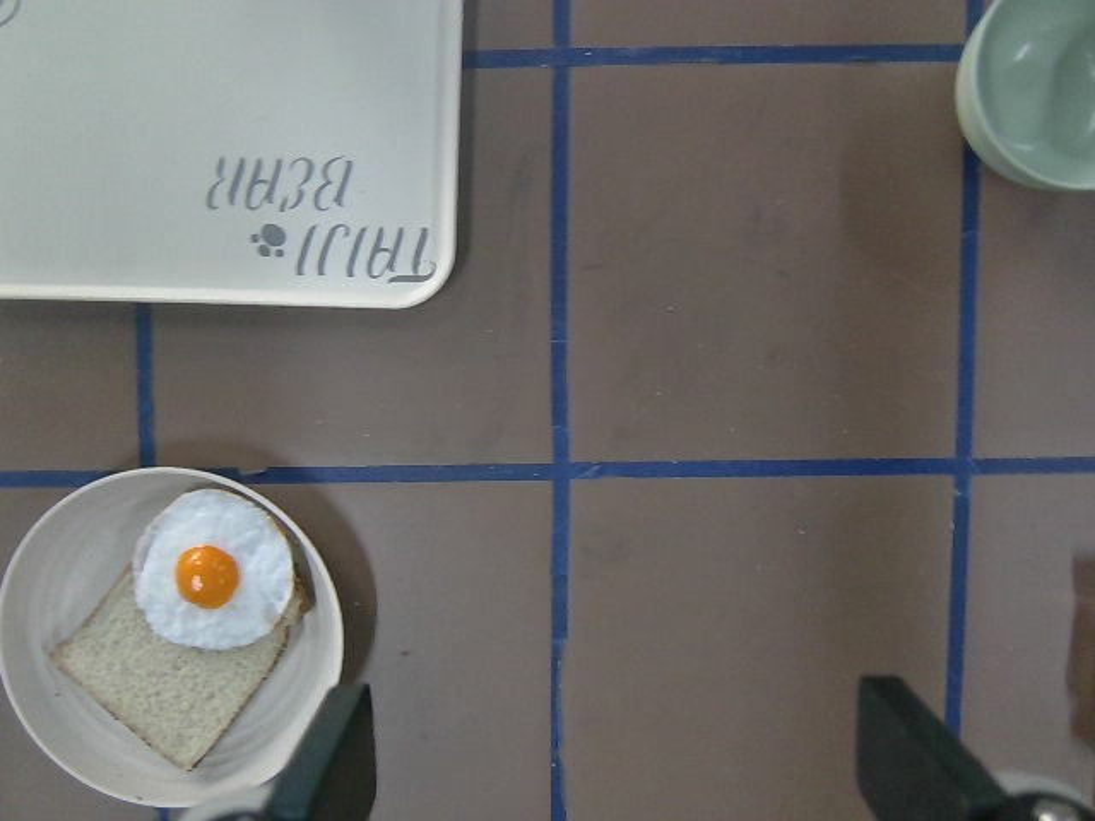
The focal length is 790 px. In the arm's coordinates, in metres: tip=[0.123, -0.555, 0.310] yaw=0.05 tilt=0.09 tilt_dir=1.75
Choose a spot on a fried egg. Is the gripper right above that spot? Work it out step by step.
Fried egg: at (211, 560)
Spot straight below the gripper: (580, 504)
Offset right in the picture ≈ -0.207 m
Offset up in the picture ≈ -0.024 m
Picture right, in the arm's axes = (cos(yaw), sin(yaw)) = (cos(0.05), sin(0.05)) = (0.999, 0.050)
Picture up, in the arm's axes = (-sin(yaw), cos(yaw)) = (-0.050, 0.999)
Move = offset right × picture right + offset up × picture up = -0.207 × (0.999, 0.050) + (-0.024) × (-0.050, 0.999) = (-0.206, -0.034) m
New position = tip + move = (0.123, -0.555) + (-0.206, -0.034) = (-0.083, -0.589) m
Distance to move = √((-0.206)² + (-0.034)²) = 0.209 m
Lined up (within 0.02 m)? 0.209 ≥ 0.02, so no
